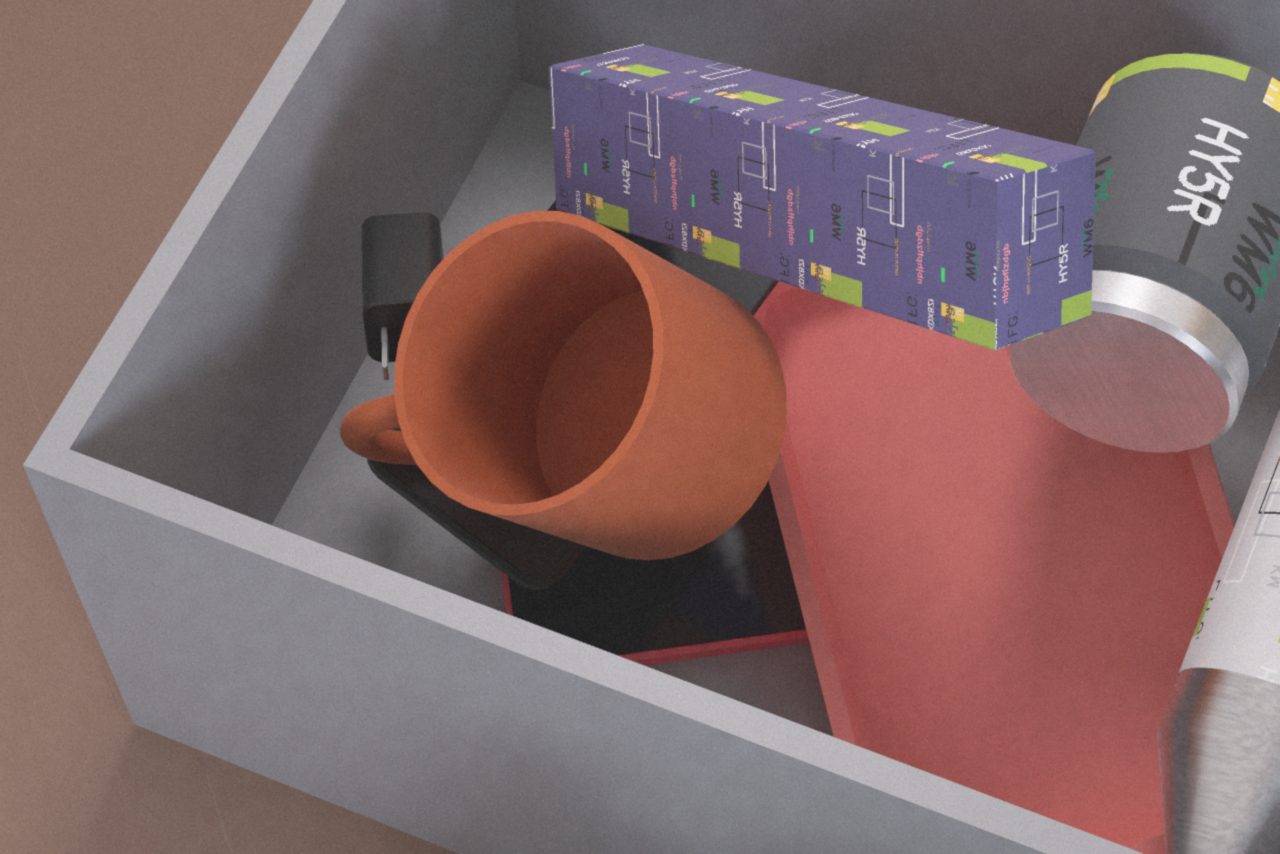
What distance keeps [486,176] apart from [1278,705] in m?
0.379

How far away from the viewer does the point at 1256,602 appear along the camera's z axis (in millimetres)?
719

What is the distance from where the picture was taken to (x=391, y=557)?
87.0 centimetres

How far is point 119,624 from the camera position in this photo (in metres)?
0.769

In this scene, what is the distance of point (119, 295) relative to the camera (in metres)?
0.929

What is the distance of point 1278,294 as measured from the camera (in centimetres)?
73.7

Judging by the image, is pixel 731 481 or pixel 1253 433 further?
pixel 1253 433

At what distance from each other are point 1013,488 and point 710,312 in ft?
0.496

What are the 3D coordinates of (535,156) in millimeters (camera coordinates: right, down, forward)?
(-39, -101, 956)

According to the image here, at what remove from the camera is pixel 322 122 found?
795 mm

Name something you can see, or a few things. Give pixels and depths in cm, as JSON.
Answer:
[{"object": "mug", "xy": [570, 383], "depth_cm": 78.7}, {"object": "charger", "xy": [395, 275], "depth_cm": 78.4}]

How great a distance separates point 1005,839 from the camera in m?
0.640

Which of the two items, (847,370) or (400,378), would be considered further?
(847,370)

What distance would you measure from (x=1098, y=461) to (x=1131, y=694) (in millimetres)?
76

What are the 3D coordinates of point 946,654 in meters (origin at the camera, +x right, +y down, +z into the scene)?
(0.098, 0.073, 0.818)

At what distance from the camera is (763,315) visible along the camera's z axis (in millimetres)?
865

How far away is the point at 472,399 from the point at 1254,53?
269 mm

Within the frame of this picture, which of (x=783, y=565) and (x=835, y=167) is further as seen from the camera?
(x=783, y=565)
